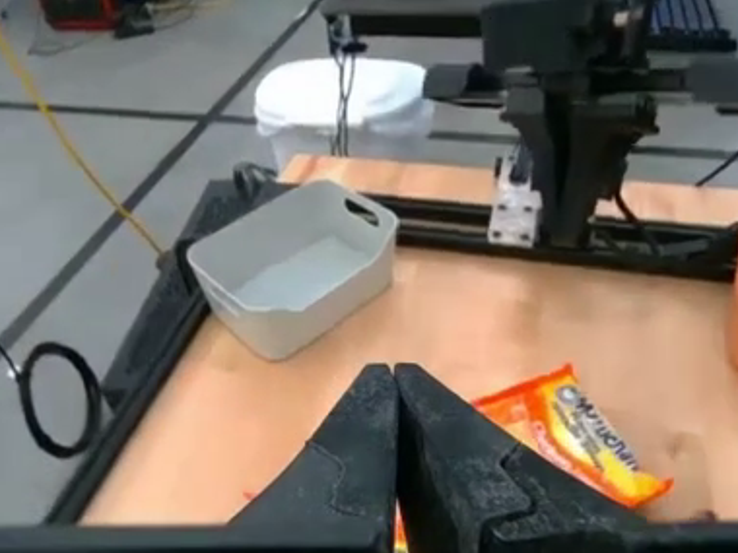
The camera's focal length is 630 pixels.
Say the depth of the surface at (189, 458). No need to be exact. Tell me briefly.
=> I'd estimate 0.5m.
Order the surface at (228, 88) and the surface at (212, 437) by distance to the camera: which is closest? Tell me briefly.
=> Should be the surface at (212, 437).
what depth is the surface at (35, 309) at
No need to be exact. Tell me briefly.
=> It's about 1.9m away.
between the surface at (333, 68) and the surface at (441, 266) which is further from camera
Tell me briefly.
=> The surface at (333, 68) is deeper.
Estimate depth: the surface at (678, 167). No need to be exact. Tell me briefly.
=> The depth is 2.3m.
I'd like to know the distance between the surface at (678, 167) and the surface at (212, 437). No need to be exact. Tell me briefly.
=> Around 2.2m.
